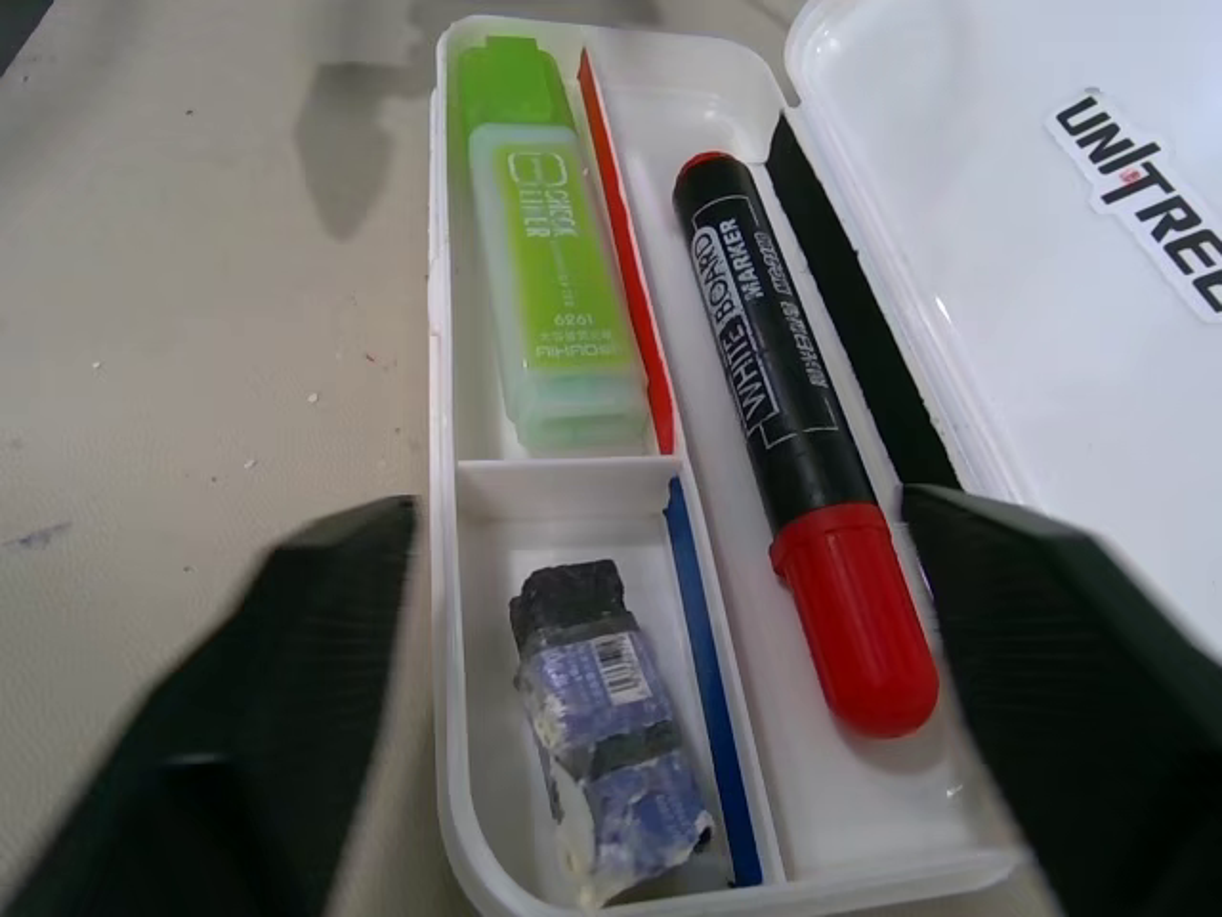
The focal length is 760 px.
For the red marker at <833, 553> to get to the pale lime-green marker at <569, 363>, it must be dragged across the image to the left.
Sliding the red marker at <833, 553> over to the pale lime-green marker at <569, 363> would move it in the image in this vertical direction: up.
